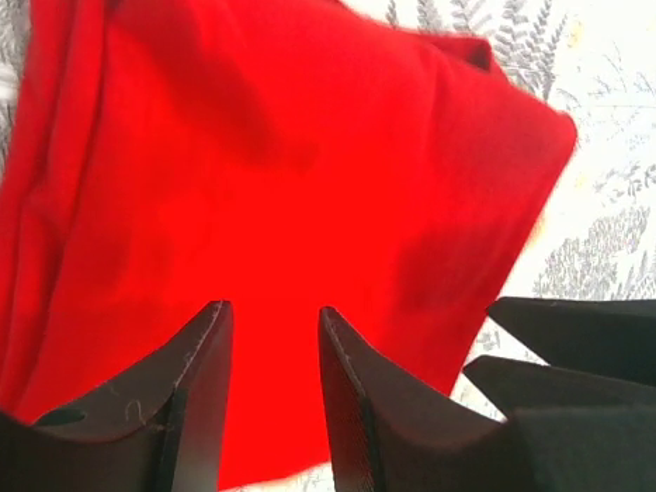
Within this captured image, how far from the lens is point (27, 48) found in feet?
0.47

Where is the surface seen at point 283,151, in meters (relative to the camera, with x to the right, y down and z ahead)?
(-0.015, -0.032, 0.185)

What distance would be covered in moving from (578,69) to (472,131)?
0.385 feet

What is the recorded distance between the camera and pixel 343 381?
0.310ft

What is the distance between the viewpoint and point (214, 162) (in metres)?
0.18

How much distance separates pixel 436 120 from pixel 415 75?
28 millimetres

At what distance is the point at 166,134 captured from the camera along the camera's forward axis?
0.526 feet

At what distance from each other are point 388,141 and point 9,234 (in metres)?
0.14

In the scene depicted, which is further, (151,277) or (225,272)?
(225,272)

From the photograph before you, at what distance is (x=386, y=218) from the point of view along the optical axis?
23.8cm

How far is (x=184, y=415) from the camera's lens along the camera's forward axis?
0.07 m

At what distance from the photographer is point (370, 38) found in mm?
187

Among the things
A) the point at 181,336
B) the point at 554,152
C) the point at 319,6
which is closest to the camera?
the point at 181,336

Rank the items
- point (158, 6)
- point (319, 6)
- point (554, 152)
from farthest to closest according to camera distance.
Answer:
point (554, 152) > point (319, 6) > point (158, 6)

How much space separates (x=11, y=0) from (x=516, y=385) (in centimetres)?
20.6

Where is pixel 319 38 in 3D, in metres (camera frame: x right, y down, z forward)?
(-0.003, -0.065, 0.173)

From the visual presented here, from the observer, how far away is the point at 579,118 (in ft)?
1.12

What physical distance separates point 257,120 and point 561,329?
0.16 m

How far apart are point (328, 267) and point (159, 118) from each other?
0.328 ft

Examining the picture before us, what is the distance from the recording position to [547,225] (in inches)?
14.74

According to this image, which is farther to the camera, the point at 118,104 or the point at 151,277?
the point at 151,277

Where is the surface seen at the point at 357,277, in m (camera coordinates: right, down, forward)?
(0.013, 0.014, 0.245)

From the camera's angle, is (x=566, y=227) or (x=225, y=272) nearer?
(x=225, y=272)
